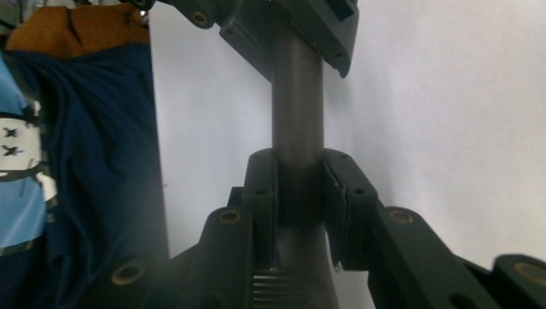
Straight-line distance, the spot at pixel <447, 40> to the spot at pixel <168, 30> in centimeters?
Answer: 15.2
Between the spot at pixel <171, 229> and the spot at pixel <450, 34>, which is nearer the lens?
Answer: spot at pixel <450, 34>
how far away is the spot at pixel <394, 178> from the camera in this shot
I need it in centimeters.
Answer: 12.8
